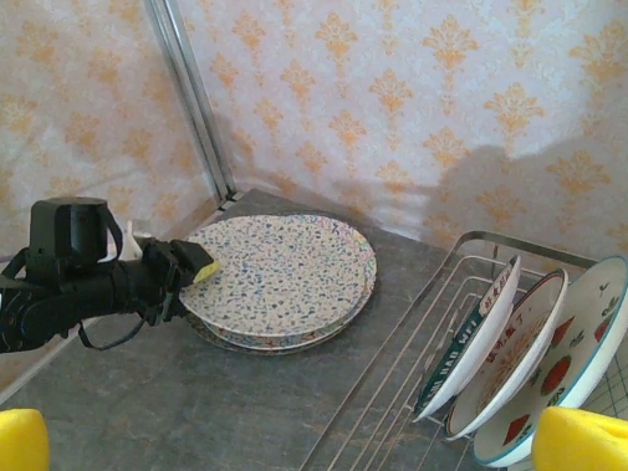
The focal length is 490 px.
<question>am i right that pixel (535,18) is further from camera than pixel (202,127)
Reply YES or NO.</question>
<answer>NO</answer>
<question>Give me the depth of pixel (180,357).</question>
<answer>Depth: 61.5 cm.</answer>
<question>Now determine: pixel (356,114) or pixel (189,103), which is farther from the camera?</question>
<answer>Pixel (189,103) is deeper.</answer>
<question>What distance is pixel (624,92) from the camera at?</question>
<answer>About 44.4 cm from the camera.</answer>
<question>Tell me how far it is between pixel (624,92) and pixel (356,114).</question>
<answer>About 29.7 cm apart.</answer>
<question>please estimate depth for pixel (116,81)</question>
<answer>Estimated at 69.7 cm.</answer>
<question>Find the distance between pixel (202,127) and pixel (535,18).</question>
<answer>About 53.9 cm, straight-line.</answer>
